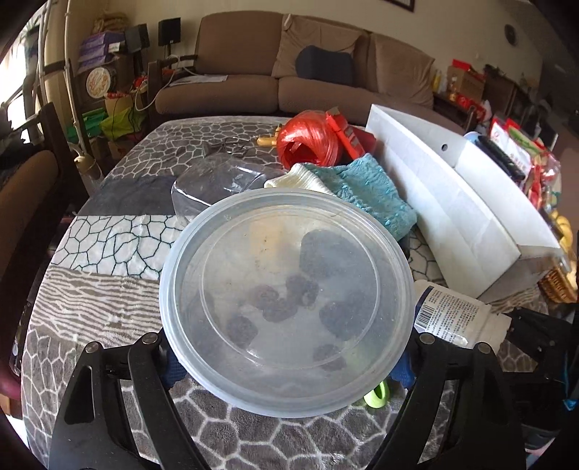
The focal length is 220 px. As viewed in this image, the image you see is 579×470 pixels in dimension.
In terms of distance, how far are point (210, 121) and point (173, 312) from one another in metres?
0.529

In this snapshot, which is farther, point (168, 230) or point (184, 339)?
point (168, 230)

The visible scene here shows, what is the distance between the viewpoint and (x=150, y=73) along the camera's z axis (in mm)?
716

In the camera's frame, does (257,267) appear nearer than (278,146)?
Yes

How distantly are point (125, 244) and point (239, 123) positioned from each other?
1.252ft

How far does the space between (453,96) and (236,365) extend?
2205mm

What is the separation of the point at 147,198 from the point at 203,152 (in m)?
0.134

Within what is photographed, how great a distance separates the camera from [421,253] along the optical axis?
251 mm

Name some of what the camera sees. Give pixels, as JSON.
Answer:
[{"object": "clear lidded jar", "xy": [286, 303]}]

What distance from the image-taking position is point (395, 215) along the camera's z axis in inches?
8.34

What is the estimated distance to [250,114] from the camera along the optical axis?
0.907 meters

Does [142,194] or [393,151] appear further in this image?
[393,151]

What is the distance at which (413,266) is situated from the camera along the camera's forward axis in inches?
9.24

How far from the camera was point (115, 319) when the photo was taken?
15.1cm

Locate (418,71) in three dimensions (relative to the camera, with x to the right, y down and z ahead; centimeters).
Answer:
(96.3, -119.7, 110.7)

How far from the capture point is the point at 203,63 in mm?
1088

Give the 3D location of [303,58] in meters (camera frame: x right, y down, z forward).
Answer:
(0.089, -1.028, 1.020)

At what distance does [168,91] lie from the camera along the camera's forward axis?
79.4 cm
